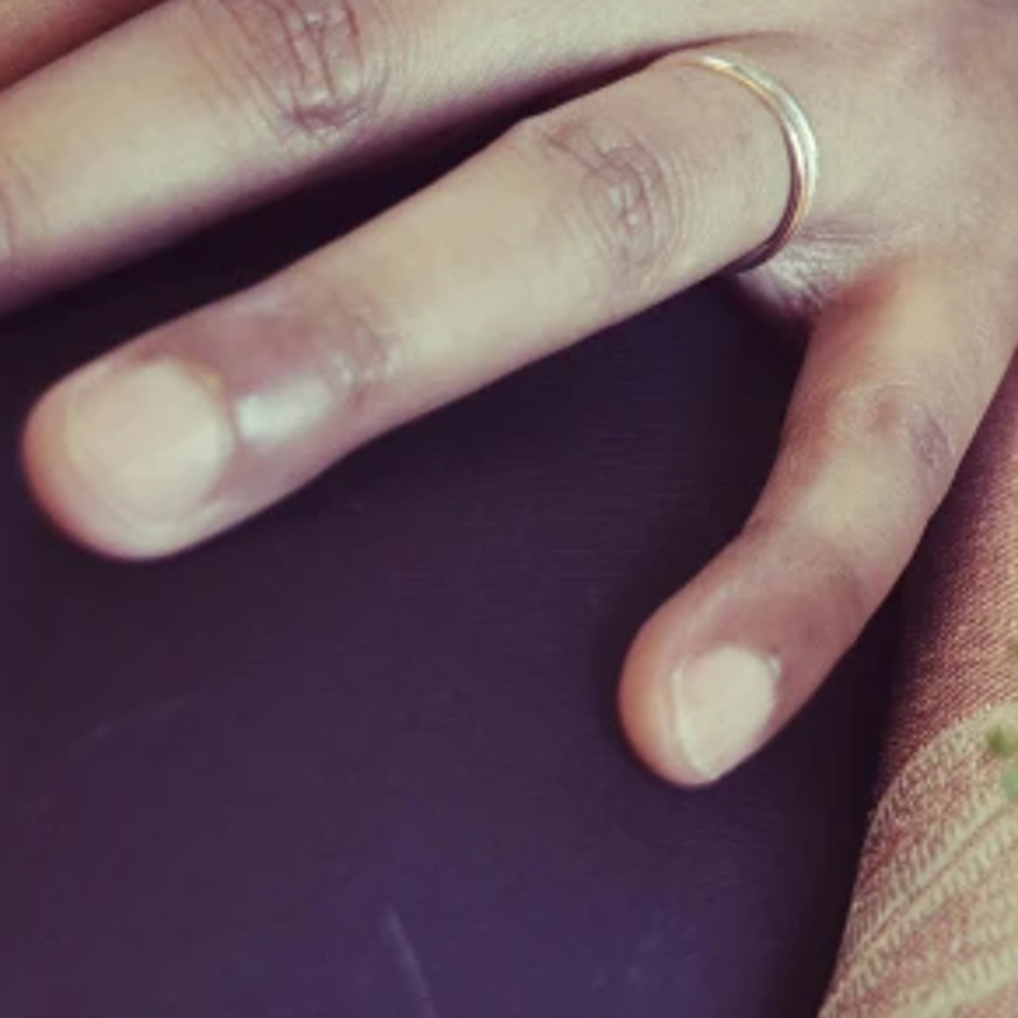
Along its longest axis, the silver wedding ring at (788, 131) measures 0.9 inches.
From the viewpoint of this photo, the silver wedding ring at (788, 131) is 14.2 inches away.
